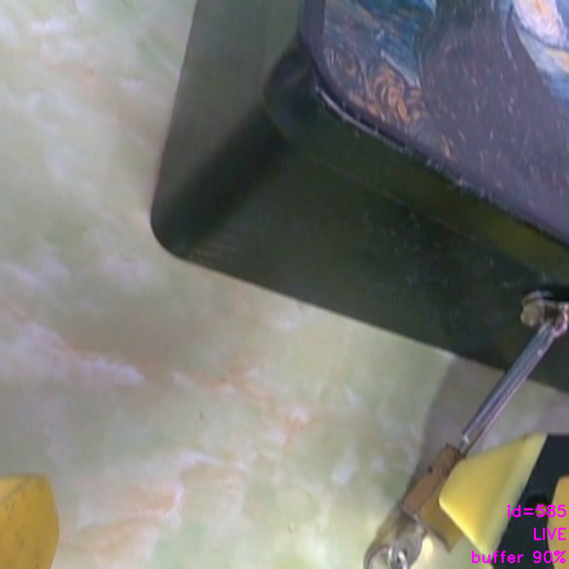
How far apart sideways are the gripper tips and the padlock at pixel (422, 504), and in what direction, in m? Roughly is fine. 0.04m right
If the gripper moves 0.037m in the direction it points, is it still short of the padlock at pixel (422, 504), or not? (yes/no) Yes
